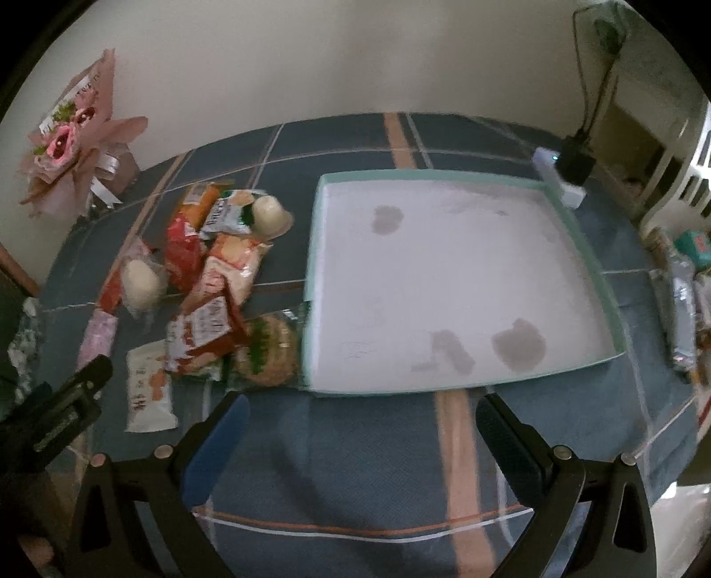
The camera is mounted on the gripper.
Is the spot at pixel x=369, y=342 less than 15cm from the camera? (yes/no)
No.
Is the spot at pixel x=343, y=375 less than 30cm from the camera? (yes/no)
Yes.
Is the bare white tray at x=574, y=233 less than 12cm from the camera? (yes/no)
No.
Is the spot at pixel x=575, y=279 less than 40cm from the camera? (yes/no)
Yes.
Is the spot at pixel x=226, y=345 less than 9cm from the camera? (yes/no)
No.
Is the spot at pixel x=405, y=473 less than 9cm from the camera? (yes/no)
No.
